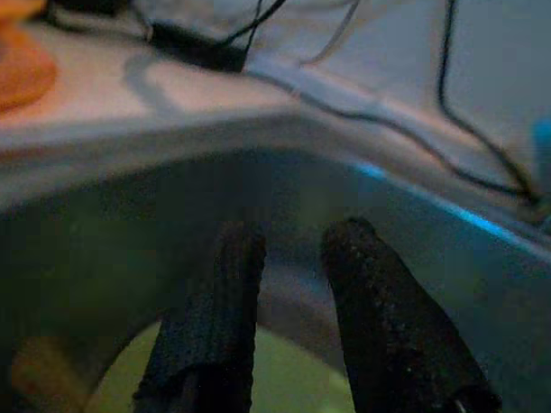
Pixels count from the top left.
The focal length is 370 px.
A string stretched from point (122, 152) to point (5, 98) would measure 0.081 m.
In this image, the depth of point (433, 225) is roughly 0.312 m.
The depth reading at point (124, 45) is 0.451 m.
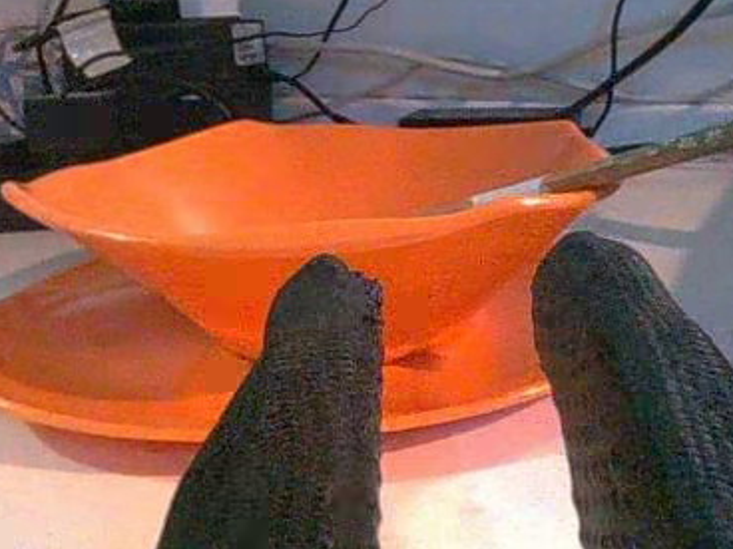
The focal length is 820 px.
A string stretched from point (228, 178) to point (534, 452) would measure 0.183 m.
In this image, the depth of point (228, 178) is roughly 0.334 m.
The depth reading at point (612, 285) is 0.084 m.
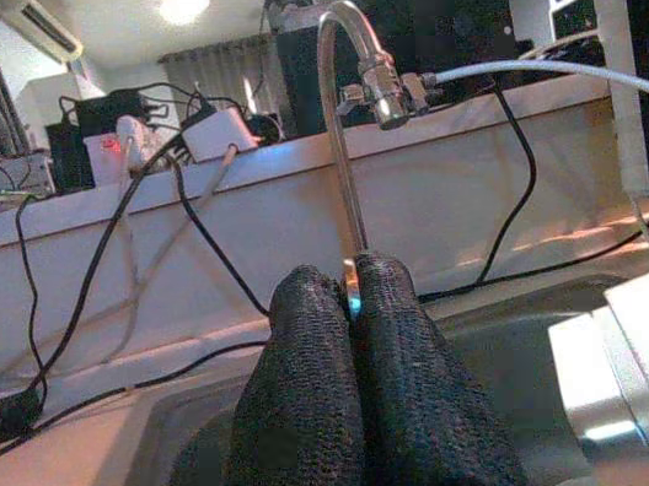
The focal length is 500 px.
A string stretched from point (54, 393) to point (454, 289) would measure 0.476 m.
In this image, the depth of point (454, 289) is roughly 0.603 m.
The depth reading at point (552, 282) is 0.579 m.
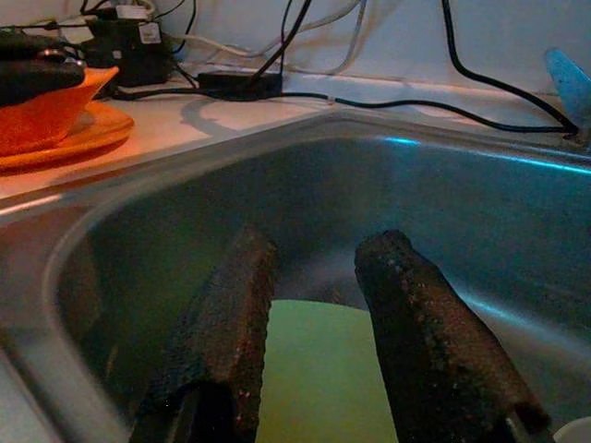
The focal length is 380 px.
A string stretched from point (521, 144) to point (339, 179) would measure 0.169 m.
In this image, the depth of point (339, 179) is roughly 0.384 m.
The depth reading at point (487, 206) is 0.339 m.
